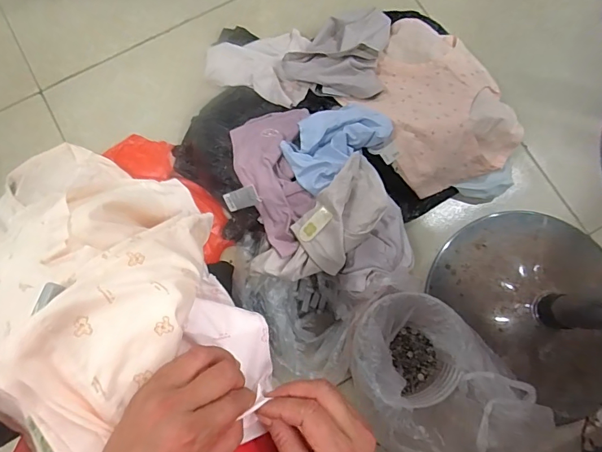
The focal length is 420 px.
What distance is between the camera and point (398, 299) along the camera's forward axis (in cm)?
62.2

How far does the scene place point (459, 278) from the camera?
0.778 meters

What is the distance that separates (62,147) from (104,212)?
0.635 meters

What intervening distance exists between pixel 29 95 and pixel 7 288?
76.1 cm

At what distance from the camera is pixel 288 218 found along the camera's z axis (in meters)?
0.721

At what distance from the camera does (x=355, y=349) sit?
61.4 cm

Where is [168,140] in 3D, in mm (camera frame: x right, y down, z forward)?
(-281, -181, 885)

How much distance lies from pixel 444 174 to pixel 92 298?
0.655m

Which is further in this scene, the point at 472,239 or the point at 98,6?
the point at 98,6

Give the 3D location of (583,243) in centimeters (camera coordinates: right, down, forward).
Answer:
(53.9, 3.4, 79.9)

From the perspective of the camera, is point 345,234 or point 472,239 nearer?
point 345,234

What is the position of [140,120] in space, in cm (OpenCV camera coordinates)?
(-34.1, -22.6, 89.3)

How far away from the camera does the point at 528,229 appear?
0.815m

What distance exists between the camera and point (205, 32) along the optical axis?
3.076 feet

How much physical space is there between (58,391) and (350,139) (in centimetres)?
57.1

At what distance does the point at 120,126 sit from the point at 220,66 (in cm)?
24.7

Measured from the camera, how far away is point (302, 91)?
0.825 meters

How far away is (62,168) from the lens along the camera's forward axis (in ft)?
2.784

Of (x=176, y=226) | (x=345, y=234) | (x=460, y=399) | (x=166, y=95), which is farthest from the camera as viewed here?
(x=166, y=95)

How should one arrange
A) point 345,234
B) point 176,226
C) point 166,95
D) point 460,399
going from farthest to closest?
1. point 166,95
2. point 345,234
3. point 460,399
4. point 176,226

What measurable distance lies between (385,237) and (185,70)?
565mm

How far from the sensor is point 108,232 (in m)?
0.342

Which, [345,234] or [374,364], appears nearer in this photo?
[374,364]
